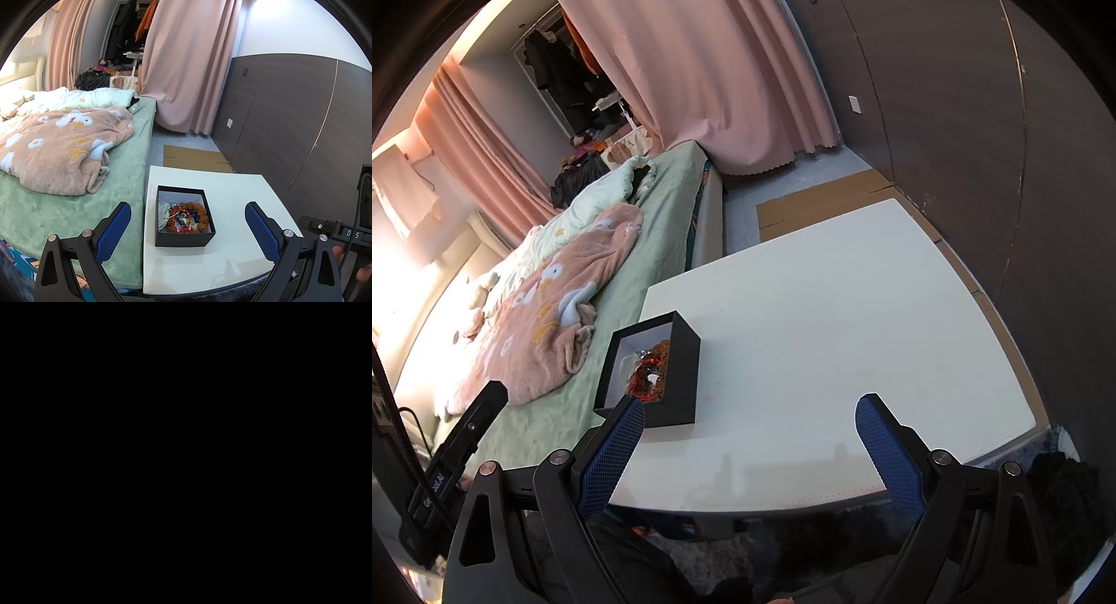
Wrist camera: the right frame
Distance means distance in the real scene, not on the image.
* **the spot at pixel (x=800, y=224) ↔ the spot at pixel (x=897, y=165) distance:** 51.8 centimetres
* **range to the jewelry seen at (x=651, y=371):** 32.6 centimetres
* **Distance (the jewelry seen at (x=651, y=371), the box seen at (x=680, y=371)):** 5.5 centimetres
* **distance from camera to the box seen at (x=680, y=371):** 29.6 centimetres
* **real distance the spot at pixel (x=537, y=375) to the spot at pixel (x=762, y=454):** 44.1 centimetres
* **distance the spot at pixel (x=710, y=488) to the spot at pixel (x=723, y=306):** 23.1 centimetres
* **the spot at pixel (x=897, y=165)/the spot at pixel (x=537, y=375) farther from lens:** the spot at pixel (x=897, y=165)
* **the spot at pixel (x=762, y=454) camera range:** 23.9 centimetres
